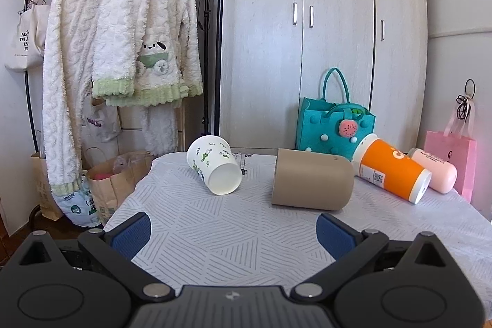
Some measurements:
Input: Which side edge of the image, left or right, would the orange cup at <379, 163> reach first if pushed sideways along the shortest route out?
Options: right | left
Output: right
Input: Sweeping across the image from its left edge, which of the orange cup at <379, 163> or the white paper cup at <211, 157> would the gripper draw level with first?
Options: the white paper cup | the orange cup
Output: the white paper cup
